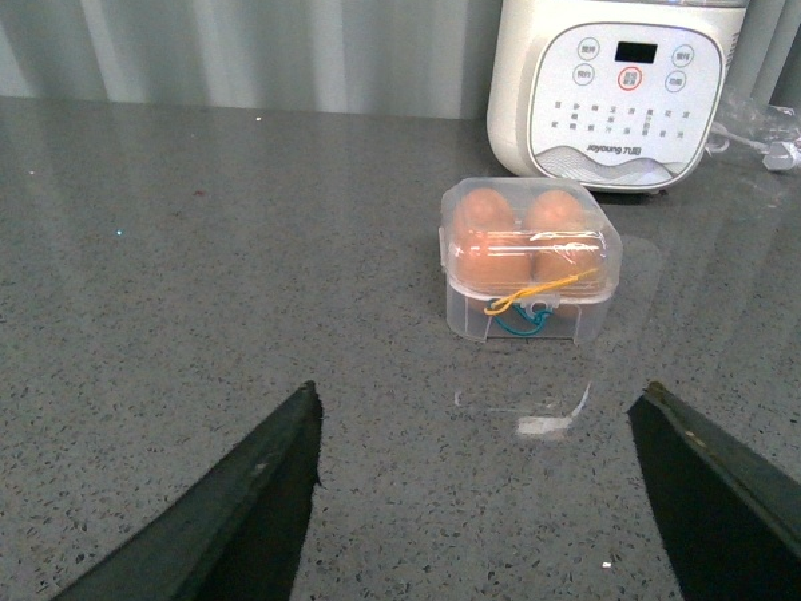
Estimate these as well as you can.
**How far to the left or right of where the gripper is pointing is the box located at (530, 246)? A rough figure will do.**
For the box: 5 centimeters to the right.

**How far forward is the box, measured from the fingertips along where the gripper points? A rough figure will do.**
Around 19 centimeters to go.

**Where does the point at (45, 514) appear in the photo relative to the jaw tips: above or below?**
The point at (45, 514) appears below the jaw tips in the photo.

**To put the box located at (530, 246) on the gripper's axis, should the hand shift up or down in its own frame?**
Shift down.

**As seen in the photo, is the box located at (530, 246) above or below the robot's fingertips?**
In the photo, the box located at (530, 246) is above the robot's fingertips.

